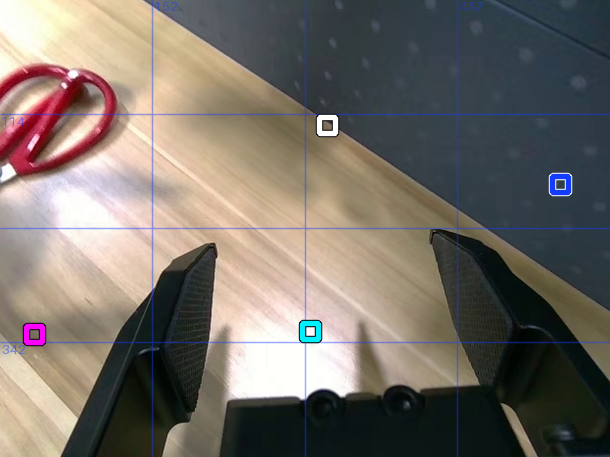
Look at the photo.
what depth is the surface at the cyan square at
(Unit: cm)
22.0 centimeters
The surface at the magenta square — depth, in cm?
21.1 centimeters
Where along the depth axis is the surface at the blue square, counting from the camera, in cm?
18.2 centimeters
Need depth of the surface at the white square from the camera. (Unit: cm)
27.4 centimeters
